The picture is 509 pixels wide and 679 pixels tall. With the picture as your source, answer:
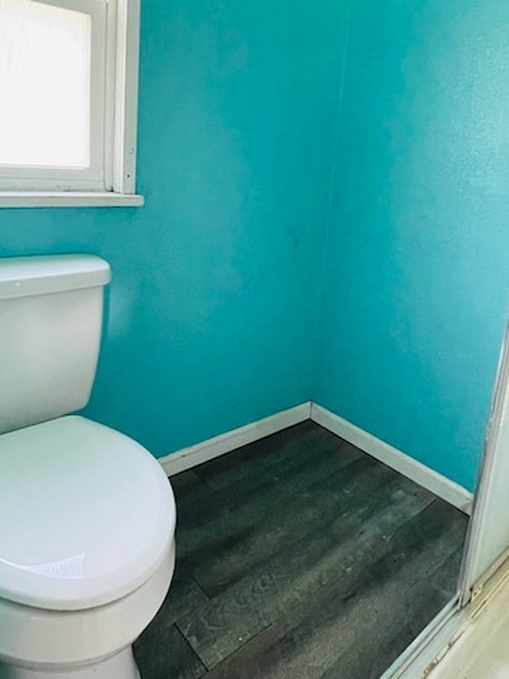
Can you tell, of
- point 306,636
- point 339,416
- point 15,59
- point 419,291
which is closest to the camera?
point 15,59

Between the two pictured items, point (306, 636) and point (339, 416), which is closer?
point (306, 636)

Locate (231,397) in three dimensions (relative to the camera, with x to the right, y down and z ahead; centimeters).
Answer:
(-8, 18, 186)

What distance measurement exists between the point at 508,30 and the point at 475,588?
4.93 feet

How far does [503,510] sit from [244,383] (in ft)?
2.98

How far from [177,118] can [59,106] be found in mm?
313

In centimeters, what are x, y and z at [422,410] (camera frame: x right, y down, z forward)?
(59, 22, 175)

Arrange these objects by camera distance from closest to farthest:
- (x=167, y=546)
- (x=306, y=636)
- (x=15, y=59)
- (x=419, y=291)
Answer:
1. (x=167, y=546)
2. (x=15, y=59)
3. (x=306, y=636)
4. (x=419, y=291)

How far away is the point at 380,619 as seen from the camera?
53.3 inches

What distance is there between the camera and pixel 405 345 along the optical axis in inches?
68.5

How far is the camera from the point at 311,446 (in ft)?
6.53

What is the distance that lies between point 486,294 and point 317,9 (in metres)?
1.11

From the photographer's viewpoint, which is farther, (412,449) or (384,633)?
(412,449)

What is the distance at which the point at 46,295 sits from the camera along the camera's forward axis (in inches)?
44.7

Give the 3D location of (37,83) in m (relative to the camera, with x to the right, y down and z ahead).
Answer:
(-0.55, -0.65, 1.15)

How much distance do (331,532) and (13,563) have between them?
995mm

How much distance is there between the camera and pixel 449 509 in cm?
171

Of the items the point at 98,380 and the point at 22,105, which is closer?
the point at 22,105

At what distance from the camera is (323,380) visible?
207cm

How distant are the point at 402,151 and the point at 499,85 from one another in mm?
366

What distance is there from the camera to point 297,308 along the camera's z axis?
193cm

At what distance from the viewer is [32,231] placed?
1.21 metres

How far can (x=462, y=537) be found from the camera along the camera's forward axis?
1.60 metres
